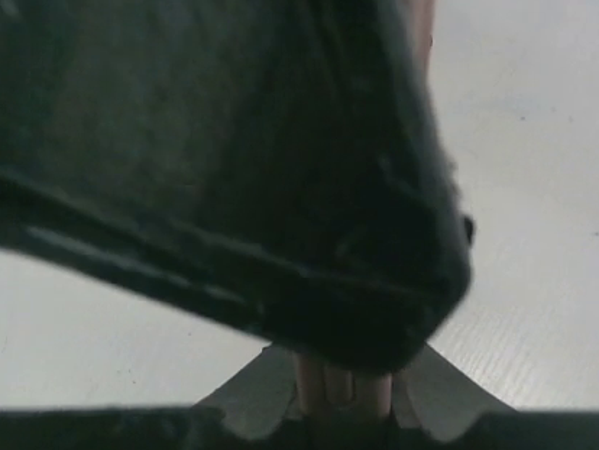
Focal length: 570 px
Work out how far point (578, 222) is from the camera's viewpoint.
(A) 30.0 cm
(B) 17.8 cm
A
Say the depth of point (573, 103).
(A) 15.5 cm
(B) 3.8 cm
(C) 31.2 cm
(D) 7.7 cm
C
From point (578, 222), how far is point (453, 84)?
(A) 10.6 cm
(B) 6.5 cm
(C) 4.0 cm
A
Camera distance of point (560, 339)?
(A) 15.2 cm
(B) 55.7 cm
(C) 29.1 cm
C
